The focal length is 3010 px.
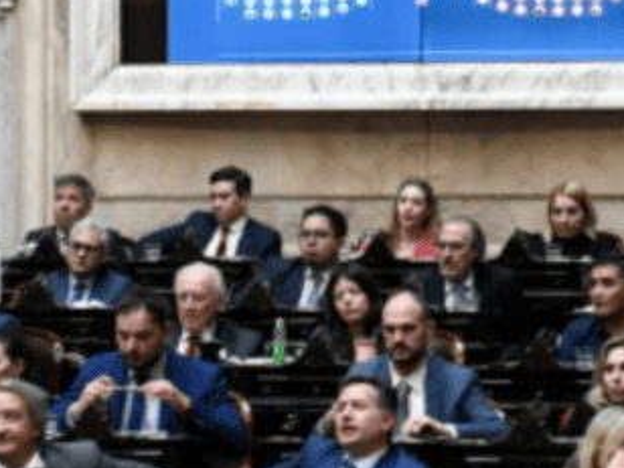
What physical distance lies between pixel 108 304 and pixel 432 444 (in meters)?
3.37

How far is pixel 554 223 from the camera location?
13.7 metres

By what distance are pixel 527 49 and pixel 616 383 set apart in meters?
5.83

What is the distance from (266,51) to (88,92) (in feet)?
3.15

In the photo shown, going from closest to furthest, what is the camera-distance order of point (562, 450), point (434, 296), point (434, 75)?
point (562, 450)
point (434, 296)
point (434, 75)

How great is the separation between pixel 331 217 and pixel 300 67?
2346 millimetres

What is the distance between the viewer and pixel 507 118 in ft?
50.9

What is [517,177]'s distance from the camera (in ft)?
50.9

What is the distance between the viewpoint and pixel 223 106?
15.7m

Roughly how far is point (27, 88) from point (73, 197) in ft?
5.90

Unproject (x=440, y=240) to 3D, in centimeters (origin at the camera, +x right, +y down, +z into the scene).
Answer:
(54, 3, 1269)

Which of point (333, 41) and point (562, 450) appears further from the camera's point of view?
point (333, 41)

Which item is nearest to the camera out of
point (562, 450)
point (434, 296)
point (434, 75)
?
point (562, 450)

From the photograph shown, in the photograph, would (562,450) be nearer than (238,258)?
Yes

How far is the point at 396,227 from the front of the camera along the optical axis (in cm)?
1417

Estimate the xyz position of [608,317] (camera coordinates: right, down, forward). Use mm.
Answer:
(1131, 318, 11434)

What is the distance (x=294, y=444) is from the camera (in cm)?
1059

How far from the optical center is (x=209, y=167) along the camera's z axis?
51.9 feet

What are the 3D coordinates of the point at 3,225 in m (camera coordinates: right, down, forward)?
(-1.62, -0.04, 15.91)

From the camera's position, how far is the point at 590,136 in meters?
15.4

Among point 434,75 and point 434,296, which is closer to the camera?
point 434,296

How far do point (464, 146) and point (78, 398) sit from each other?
5.18 metres

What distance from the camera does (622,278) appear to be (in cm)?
1134
